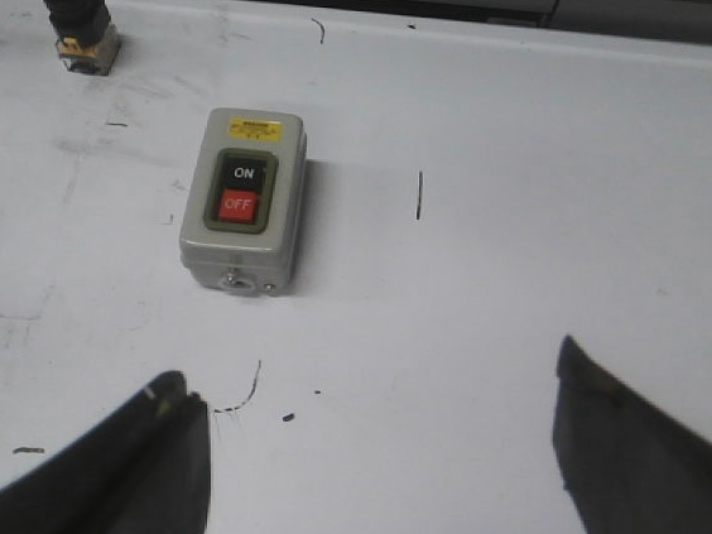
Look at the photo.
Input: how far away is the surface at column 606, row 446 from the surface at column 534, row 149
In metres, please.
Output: 0.356
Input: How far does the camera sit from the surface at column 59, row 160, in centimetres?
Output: 40.2
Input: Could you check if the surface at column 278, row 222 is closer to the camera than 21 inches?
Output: Yes
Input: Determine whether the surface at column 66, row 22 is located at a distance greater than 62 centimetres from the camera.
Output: No
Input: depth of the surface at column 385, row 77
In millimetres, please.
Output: 446
